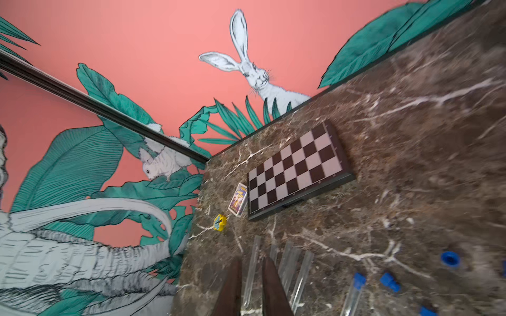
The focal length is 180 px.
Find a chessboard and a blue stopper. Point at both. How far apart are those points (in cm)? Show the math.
Chessboard: at (308, 169), depth ≈ 39.8 cm
Blue stopper: at (450, 258), depth ≈ 21.8 cm
Offset in the image plane ≈ 15.1 cm
Depth offset = 39.8 - 21.8 = 18.0 cm
Distance = √(offset in the image plane² + depth offset²) = √(15.1² + 18.0²) = 23.5 cm
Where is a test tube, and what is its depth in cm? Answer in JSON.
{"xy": [359, 279], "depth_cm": 27.4}
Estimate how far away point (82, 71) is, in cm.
58.2
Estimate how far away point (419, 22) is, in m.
0.367
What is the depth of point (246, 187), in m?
0.564
